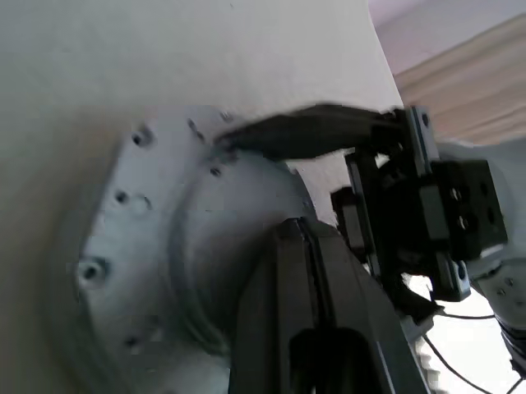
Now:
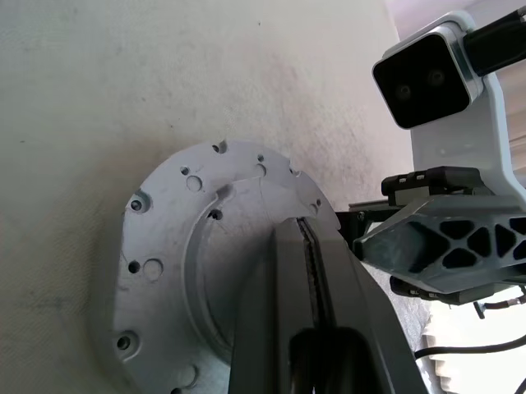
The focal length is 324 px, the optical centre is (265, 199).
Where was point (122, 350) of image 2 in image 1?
on the gripper
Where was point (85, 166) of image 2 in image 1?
out of view
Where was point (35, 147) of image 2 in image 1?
out of view
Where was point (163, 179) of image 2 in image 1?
moved
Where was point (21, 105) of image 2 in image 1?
out of view
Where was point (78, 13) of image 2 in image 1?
out of view
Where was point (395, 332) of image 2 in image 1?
on the gripper
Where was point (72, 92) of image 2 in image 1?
out of view
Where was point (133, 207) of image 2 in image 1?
on the gripper
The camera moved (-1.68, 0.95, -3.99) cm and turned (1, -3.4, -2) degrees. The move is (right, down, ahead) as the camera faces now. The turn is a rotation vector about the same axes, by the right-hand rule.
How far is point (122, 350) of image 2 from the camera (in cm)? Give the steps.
In image 1: it moves with the camera, so can't triangulate
Depth ≈ 7.7 cm
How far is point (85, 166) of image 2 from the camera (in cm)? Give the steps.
In image 1: out of view, so can't triangulate
Depth ≈ 10.3 cm
